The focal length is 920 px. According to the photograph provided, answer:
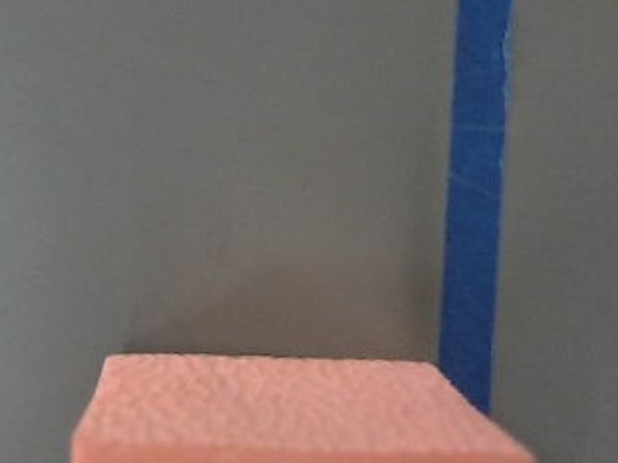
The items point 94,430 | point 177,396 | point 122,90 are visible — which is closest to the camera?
point 94,430

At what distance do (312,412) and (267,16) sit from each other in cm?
7.1

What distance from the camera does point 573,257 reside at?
0.174 metres

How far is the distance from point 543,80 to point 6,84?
9.7 centimetres

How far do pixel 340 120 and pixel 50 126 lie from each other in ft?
0.174

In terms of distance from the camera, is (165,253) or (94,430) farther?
(165,253)

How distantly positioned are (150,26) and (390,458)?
3.42 inches

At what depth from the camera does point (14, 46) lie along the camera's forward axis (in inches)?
6.38

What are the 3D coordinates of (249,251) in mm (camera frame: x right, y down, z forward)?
(-11, 4, 170)

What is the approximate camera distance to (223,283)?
171mm

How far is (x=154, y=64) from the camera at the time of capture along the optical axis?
0.165 m

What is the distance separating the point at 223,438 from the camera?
124mm

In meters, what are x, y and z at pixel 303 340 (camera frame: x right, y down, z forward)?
(-0.001, 0.020, 0.173)

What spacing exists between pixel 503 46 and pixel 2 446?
0.118 meters

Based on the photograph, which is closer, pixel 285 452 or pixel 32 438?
pixel 285 452

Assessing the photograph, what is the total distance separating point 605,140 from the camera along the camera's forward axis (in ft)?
0.561

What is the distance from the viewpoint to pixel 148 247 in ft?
0.554

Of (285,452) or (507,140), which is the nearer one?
(285,452)

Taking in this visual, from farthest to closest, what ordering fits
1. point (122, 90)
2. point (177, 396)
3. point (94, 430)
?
1. point (122, 90)
2. point (177, 396)
3. point (94, 430)

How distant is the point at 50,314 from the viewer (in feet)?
0.555

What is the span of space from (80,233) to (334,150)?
0.049 metres

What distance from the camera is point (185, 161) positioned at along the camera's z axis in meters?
0.167

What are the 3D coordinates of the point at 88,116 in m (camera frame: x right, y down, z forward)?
(-0.040, -0.021, 0.165)
